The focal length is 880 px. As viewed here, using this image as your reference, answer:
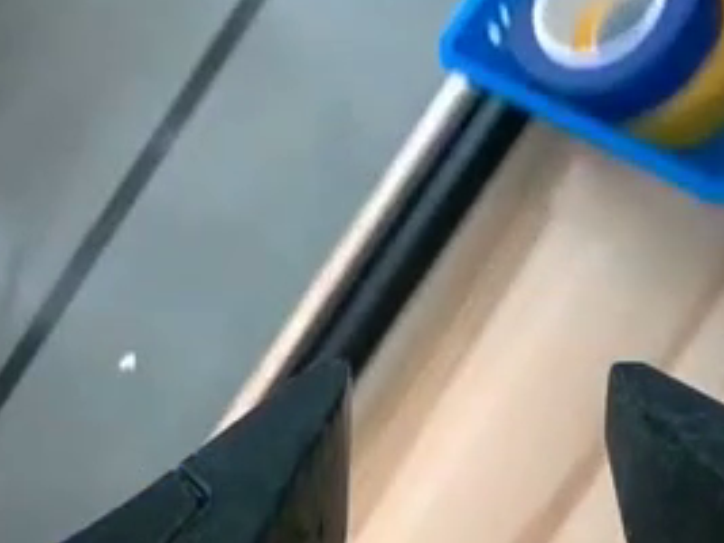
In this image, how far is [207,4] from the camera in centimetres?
199.5

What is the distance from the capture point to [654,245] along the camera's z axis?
0.28 m

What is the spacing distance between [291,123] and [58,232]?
66.0 centimetres

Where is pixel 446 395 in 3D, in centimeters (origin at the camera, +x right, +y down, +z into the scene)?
(3.0, 4.4, 31.2)

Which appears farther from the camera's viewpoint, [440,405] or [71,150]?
[71,150]

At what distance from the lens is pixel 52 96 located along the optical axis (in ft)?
7.30

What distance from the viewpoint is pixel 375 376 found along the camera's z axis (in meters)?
0.33

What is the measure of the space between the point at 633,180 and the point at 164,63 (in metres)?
1.85

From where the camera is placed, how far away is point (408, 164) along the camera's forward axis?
33.4 centimetres

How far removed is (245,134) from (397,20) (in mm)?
381

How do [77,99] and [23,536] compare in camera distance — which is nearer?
[23,536]

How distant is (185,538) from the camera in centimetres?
6.5

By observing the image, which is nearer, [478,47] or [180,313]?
[478,47]

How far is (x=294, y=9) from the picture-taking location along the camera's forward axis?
1816 millimetres

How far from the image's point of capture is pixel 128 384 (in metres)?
1.72

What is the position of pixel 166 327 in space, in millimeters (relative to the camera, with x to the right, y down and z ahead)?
(-375, 108, 1716)

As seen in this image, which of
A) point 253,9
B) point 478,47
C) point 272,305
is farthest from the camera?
point 253,9

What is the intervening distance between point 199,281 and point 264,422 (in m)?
1.64

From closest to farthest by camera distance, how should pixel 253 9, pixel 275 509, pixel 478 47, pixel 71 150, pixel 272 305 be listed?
pixel 275 509
pixel 478 47
pixel 272 305
pixel 253 9
pixel 71 150

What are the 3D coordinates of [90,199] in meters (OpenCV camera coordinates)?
(-0.605, -0.161, 1.992)

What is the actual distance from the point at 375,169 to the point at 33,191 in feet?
3.26

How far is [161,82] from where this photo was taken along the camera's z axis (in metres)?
1.99

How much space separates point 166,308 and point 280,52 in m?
0.56
